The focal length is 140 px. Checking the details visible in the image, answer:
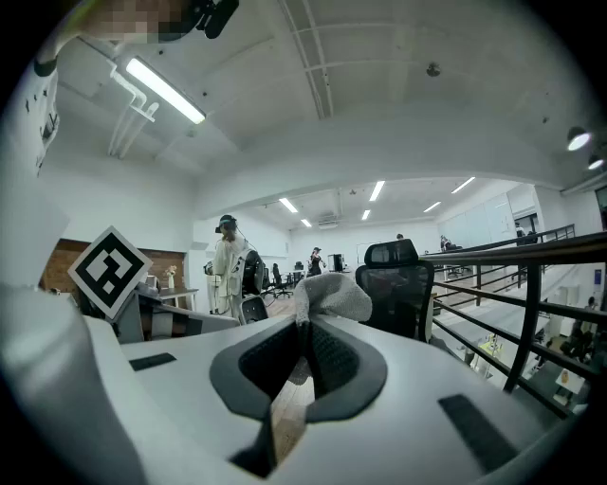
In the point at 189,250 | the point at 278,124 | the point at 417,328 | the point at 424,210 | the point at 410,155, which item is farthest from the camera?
the point at 424,210

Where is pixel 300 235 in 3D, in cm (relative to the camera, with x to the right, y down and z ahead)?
(-20.7, -38.0, 578.1)

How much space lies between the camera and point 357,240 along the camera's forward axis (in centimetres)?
521.3

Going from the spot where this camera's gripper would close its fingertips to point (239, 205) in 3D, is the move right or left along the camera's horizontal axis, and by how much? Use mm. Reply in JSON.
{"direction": "left", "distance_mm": 1129}

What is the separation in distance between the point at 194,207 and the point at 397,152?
3.820 metres

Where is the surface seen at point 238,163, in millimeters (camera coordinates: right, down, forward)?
(-1241, -1517, 2308)

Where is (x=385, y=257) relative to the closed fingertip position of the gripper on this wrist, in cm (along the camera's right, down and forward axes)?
(55.8, 3.3, 79.9)

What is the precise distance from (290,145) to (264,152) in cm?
48.9

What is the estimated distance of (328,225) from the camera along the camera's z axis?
522.5cm

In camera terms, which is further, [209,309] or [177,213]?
[209,309]

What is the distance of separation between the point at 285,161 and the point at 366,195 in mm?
3002

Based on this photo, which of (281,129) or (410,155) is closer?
(410,155)

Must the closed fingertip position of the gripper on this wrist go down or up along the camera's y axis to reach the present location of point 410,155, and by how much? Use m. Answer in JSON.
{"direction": "up", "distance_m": 1.300}

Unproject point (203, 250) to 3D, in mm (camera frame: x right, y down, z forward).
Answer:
(-2224, 127, 2739)

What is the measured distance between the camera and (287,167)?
2038mm

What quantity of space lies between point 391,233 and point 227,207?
5.275 meters

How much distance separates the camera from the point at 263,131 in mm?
2063

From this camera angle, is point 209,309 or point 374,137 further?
point 209,309

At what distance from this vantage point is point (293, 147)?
6.630 ft

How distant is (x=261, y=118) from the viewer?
179.6 centimetres

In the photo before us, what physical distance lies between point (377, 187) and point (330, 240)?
104.86 inches

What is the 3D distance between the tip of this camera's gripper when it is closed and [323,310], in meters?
0.022

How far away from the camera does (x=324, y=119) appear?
1888 millimetres

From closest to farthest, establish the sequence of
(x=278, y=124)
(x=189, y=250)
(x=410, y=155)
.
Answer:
(x=410, y=155)
(x=278, y=124)
(x=189, y=250)

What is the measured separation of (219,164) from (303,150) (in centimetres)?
180.5

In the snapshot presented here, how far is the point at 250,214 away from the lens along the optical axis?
4432 millimetres

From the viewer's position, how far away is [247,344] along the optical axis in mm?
61
